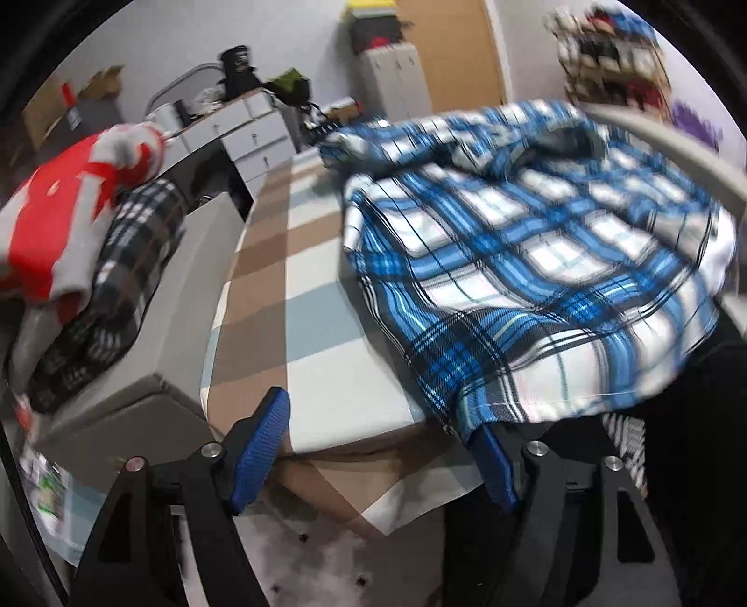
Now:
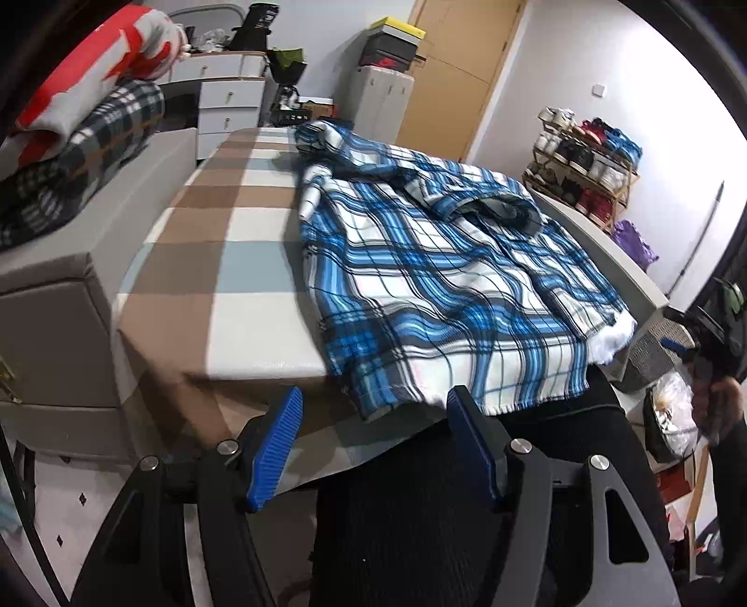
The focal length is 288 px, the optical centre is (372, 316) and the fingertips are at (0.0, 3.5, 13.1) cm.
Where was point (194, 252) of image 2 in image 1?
[258, 324]
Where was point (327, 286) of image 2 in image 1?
[398, 314]
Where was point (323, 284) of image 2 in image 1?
[392, 314]
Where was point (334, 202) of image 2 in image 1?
[382, 212]
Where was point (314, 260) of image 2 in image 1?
[372, 292]
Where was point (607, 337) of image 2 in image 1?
[714, 255]
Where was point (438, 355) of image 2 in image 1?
[544, 355]
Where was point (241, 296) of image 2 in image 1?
[311, 359]
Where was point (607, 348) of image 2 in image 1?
[718, 267]
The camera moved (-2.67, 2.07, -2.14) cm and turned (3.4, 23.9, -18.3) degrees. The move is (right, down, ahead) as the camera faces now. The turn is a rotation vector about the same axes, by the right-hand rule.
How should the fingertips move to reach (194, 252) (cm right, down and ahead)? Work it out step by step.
Same point in image 1: (258, 324)
Lens distortion: too large to triangulate
Depth by eye ≈ 16.4 cm
Right of the camera ≈ -12.0 cm
Down from the camera ≈ -4.3 cm
From the fingertips = (right, down, depth) - fingertips = (-12.0, -4.3, 16.4) - (0.0, 3.5, 13.1) = (-12.0, -7.8, 3.3) cm
Would closing now pinch that exact spot? no
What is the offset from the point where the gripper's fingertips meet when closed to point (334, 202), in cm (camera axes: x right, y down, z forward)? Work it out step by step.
Same point in image 1: (382, 212)
Lens distortion: too large to triangulate
Depth by eye ≈ 25.0 cm
Right of the camera ≈ -3.5 cm
Down from the camera ≈ -10.5 cm
From the fingertips = (right, down, depth) - fingertips = (-3.5, -10.5, 25.0) - (0.0, 3.5, 13.1) = (-3.5, -14.0, 11.9) cm
Would closing now pinch that exact spot? no
